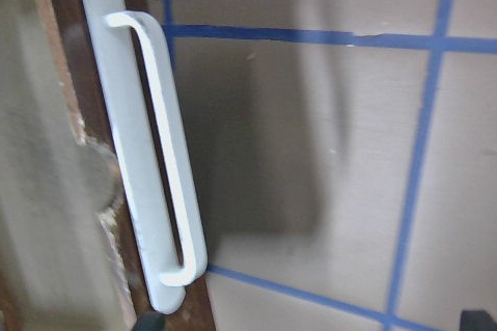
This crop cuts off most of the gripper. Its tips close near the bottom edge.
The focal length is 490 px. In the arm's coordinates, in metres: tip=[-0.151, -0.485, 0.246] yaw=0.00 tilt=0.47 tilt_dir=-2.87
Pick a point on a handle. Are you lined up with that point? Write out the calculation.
Handle: at (112, 22)
Spot straight below the gripper: (441, 156)
Gap right in the image ≈ -0.156 m
Gap up in the image ≈ 0.099 m
Image right, in the arm's axes = (cos(yaw), sin(yaw)) = (cos(0.00), sin(0.00)) = (1.000, 0.000)
Image up, in the arm's axes = (-sin(yaw), cos(yaw)) = (0.000, 1.000)
Move = gap right * image right + gap up * image up = -0.156 * (1.000, 0.000) + 0.099 * (0.000, 1.000) = (-0.156, 0.099) m
New position = tip + move = (-0.151, -0.485) + (-0.156, 0.099) = (-0.307, -0.386) m
Distance to move = sqrt((-0.156)^2 + 0.099^2) = 0.185 m
Lined up (within 0.02 m)? 0.185 >= 0.02, so no
